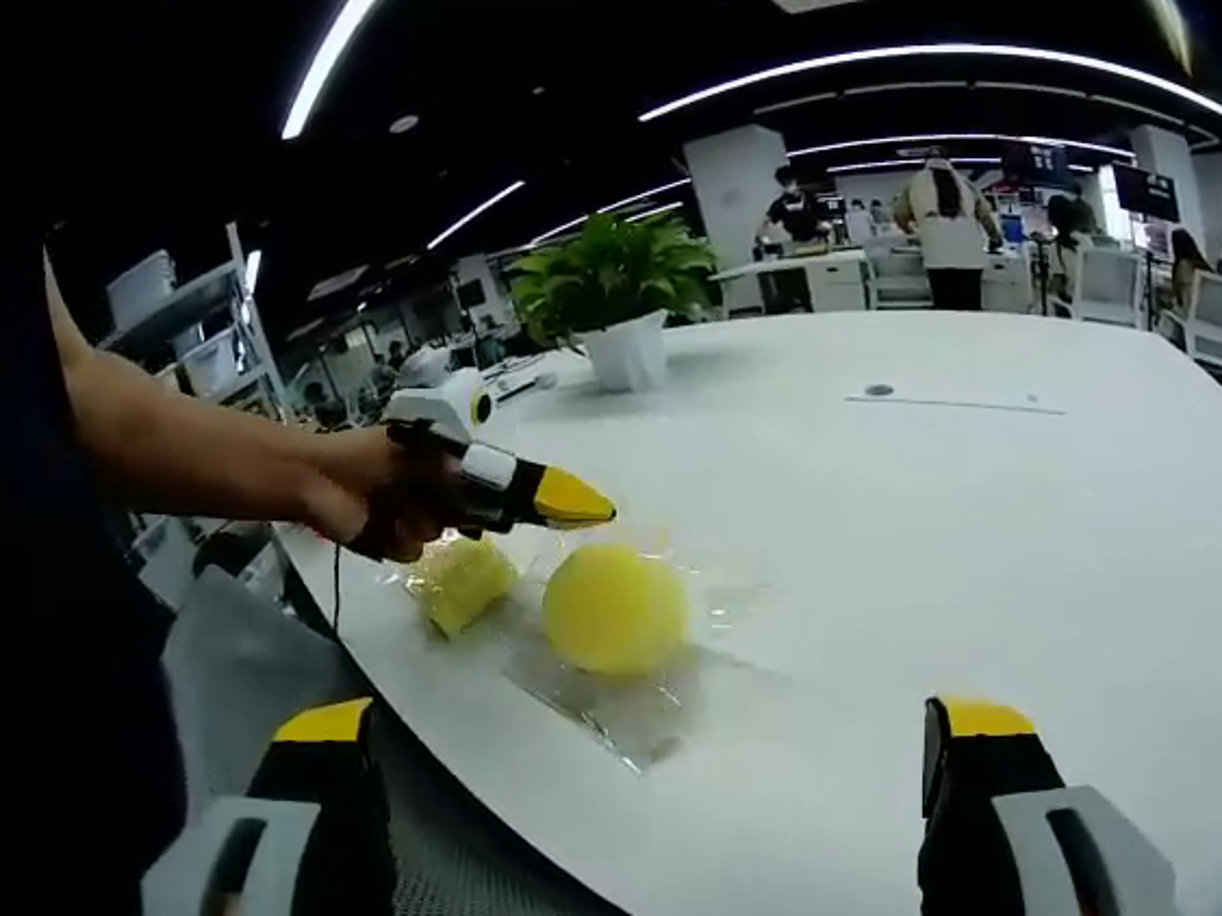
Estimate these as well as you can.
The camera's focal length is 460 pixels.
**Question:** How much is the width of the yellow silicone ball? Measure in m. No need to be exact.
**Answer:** To grasp the yellow silicone ball, the gripper must open about 0.09 metres.

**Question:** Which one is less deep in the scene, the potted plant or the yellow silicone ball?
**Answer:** Comparing the potted plant with the yellow silicone ball, the nearer to the camera is the yellow silicone ball.

